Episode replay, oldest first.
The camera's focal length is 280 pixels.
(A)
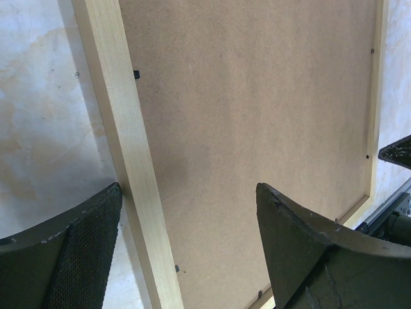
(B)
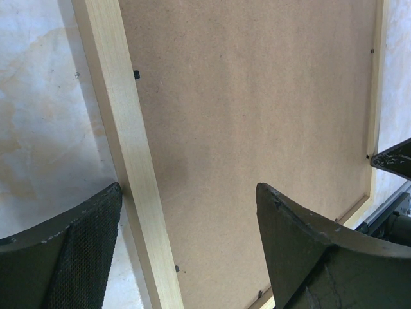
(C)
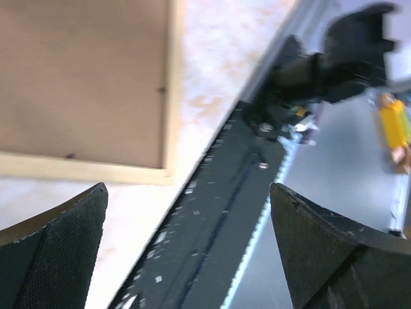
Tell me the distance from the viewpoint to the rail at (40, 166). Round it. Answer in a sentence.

The estimated depth of the rail at (40, 166) from the camera is 21 centimeters.

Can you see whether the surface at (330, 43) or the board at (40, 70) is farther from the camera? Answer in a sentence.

Of the surface at (330, 43) and the board at (40, 70), the camera is farther from the surface at (330, 43).

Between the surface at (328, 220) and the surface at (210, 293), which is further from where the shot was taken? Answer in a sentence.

Looking at the surface at (210, 293) and the surface at (328, 220), the one further back is the surface at (210, 293).

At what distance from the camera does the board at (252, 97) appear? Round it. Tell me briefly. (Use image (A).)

The board at (252, 97) sits 20 centimeters from the camera.

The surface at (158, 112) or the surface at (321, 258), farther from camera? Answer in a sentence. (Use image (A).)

When the surface at (158, 112) and the surface at (321, 258) are compared by camera distance, the farther is the surface at (158, 112).

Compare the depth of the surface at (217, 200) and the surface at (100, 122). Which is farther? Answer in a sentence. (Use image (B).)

Of the surface at (217, 200) and the surface at (100, 122), the one sitting further away is the surface at (217, 200).

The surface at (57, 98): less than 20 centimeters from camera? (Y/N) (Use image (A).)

Y

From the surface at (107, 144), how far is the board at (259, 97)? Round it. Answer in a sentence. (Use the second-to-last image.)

Measured in 3D, the distance from the surface at (107, 144) to the board at (259, 97) is 12 centimeters.

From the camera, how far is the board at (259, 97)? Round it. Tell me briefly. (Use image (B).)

The board at (259, 97) sits 21 centimeters from the camera.

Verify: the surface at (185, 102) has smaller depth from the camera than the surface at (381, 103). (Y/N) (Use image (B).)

Y

